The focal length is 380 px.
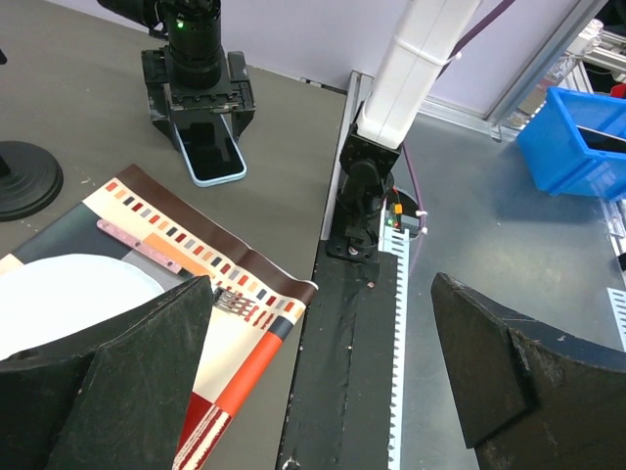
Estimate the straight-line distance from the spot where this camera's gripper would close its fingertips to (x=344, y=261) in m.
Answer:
0.367

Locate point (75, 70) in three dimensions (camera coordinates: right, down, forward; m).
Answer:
(-0.370, -0.252, 0.576)

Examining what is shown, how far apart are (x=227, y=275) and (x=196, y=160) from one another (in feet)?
0.590

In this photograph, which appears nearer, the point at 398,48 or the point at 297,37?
the point at 398,48

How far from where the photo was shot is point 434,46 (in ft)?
1.117

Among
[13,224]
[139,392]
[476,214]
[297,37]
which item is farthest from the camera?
[297,37]

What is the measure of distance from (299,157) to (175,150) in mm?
183

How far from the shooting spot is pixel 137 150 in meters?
0.528

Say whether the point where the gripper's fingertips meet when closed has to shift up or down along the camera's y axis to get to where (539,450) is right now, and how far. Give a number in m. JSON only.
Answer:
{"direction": "down", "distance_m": 0.024}

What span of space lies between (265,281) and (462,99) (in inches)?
21.58

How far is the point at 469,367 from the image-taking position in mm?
112

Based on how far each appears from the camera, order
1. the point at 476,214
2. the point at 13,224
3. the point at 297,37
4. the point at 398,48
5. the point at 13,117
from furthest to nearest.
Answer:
the point at 297,37 → the point at 476,214 → the point at 13,117 → the point at 13,224 → the point at 398,48

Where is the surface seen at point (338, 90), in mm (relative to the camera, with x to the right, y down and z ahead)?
(40, -280, 738)

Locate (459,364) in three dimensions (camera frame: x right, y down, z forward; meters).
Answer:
(0.045, 0.041, 0.120)

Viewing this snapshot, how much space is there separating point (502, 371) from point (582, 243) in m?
0.686

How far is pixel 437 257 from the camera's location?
21.96 inches

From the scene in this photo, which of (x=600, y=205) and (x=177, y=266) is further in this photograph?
(x=600, y=205)

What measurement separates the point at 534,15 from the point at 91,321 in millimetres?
759

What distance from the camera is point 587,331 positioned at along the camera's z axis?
0.550 metres

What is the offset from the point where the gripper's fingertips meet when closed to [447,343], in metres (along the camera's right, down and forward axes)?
(0.043, 0.018, -0.019)

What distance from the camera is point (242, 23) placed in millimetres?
690

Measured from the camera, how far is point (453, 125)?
72.8cm

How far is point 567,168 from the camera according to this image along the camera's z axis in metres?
0.623

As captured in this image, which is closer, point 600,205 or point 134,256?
point 134,256

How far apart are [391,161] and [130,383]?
15.67 inches

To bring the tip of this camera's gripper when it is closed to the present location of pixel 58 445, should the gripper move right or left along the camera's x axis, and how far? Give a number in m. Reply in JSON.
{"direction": "left", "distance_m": 0.047}

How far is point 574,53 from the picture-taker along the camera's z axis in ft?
2.090
